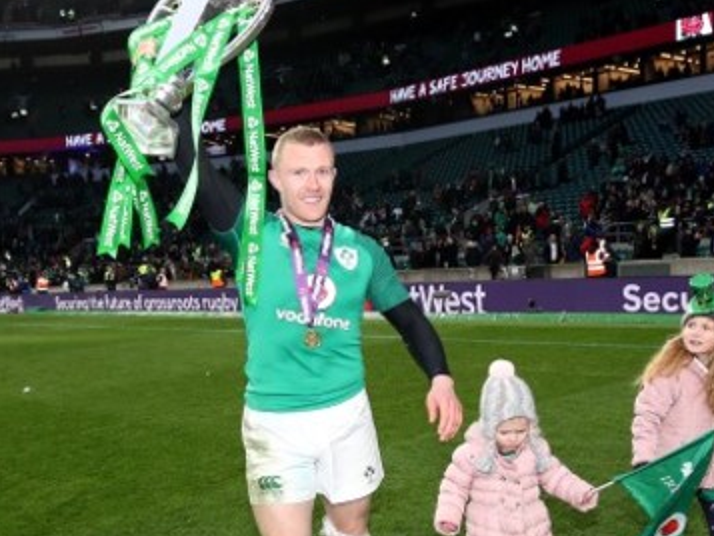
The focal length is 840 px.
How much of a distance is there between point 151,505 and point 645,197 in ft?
71.6

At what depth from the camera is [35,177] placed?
215 feet

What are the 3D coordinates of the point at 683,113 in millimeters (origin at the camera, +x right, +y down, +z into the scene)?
(12937, -6155, 32655)

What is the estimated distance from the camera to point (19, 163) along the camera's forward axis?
67.1 m

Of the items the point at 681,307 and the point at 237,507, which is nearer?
the point at 237,507

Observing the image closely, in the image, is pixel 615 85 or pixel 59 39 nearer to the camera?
pixel 615 85

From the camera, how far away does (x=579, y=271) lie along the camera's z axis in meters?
23.9

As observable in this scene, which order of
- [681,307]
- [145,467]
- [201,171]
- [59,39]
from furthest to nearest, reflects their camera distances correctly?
[59,39] > [681,307] > [145,467] > [201,171]

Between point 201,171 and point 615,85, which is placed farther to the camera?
point 615,85

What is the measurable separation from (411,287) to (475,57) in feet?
83.4

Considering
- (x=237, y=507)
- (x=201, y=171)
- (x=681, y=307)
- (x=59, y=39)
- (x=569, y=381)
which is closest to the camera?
(x=201, y=171)

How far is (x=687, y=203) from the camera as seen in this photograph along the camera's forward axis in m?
24.4

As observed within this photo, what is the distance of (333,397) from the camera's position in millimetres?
3269

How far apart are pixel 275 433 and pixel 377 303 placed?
0.68m

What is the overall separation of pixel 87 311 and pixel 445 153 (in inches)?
762

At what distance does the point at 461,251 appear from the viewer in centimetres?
2940

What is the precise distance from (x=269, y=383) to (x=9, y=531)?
3.94 m

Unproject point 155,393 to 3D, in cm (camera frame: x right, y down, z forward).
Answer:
(-284, 180, 1216)

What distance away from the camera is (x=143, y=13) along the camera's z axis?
202ft

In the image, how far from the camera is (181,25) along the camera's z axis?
10.7 feet

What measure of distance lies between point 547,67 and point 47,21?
42635 millimetres

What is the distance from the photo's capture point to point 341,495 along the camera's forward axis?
3.30 metres

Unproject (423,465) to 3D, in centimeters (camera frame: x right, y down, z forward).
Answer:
(59, 176, 732)
